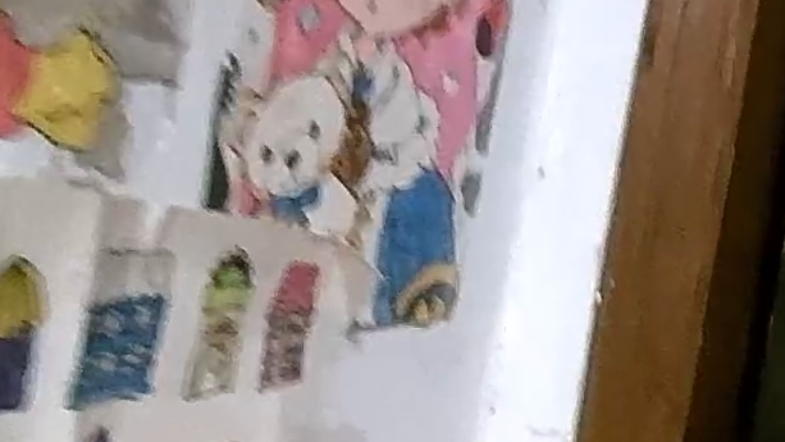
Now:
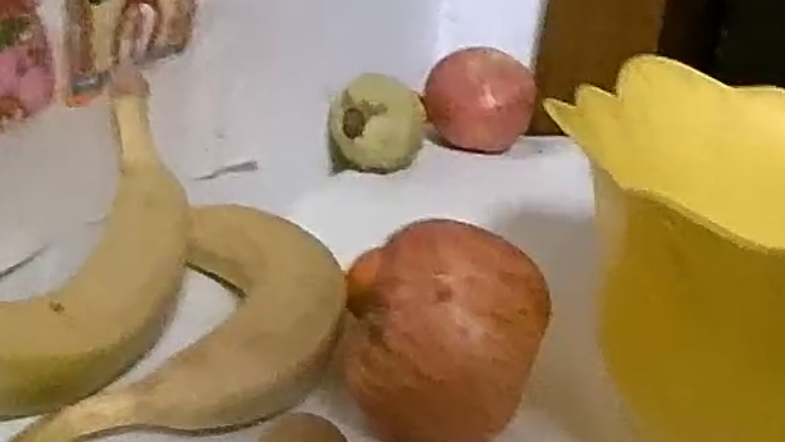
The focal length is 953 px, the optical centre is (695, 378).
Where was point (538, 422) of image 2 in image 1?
out of view
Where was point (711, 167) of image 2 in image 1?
out of view
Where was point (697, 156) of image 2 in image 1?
out of view
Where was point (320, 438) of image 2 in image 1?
out of view
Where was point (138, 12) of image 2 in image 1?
out of view
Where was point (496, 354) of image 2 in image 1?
out of view
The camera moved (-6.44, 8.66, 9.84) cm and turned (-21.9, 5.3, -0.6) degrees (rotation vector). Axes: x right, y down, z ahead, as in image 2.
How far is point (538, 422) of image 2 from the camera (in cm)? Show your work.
In image 1: out of view, so can't triangulate
Depth ≈ 31.0 cm
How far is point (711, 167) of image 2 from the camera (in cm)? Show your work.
In image 1: out of view, so can't triangulate
Depth ≈ 35.7 cm
